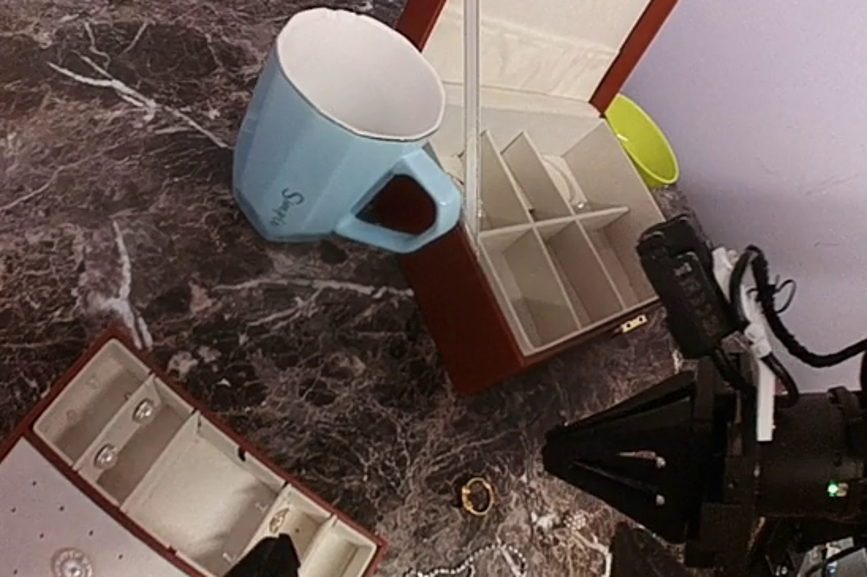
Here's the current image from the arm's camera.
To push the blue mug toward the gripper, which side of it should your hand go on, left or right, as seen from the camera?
left
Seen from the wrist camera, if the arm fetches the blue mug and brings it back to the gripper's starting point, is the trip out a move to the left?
yes
